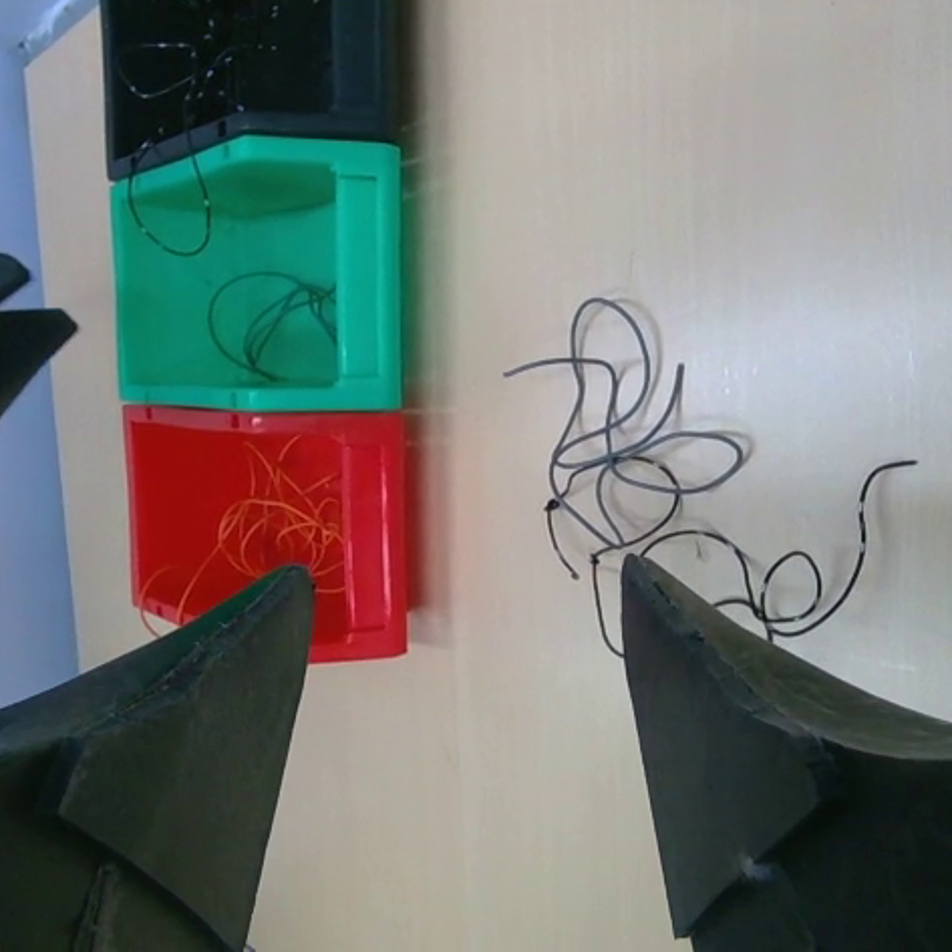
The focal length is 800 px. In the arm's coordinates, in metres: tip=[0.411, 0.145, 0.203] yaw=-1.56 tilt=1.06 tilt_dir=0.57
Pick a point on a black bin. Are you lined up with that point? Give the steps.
Black bin: pixel (210, 65)
Going straight down, the gripper lands at: (817, 513)
Gap right in the image: about -0.332 m
Gap up in the image: about 0.247 m
Image right, in the arm's axes = (cos(yaw), sin(yaw)) = (cos(-1.56), sin(-1.56)) = (0.011, -1.000)
Image up, in the arm's axes = (-sin(yaw), cos(yaw)) = (1.000, 0.011)
Move = gap right * image right + gap up * image up = -0.332 * (0.011, -1.000) + 0.247 * (1.000, 0.011) = (0.243, 0.335) m
Target = tip + move = (0.411, 0.145) + (0.243, 0.335) = (0.654, 0.480) m
Length of the move = sqrt(0.243^2 + 0.335^2) = 0.414 m
Lined up (within 0.02 m)? 0.414 >= 0.02, so no
